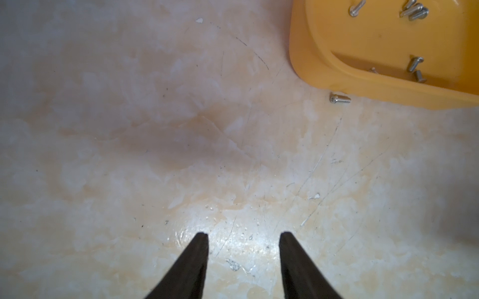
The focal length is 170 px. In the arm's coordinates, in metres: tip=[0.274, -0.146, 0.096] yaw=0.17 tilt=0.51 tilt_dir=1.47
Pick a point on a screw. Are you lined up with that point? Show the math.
Screw: at (416, 60)
Where the gripper would land: (229, 199)
Offset right in the picture ≈ 0.222 m
Offset up in the picture ≈ 0.151 m
Picture right, in the arm's axes = (cos(yaw), sin(yaw)) = (cos(0.17), sin(0.17)) = (0.986, 0.169)
Picture up, in the arm's axes = (-sin(yaw), cos(yaw)) = (-0.169, 0.986)
Move = offset right × picture right + offset up × picture up = 0.222 × (0.986, 0.169) + 0.151 × (-0.169, 0.986) = (0.193, 0.186) m
New position = tip + move = (0.274, -0.146) + (0.193, 0.186) = (0.467, 0.040) m
Distance to move = √(0.193² + 0.186²) = 0.268 m
Lined up (within 0.02 m)? 0.268 ≥ 0.02, so no
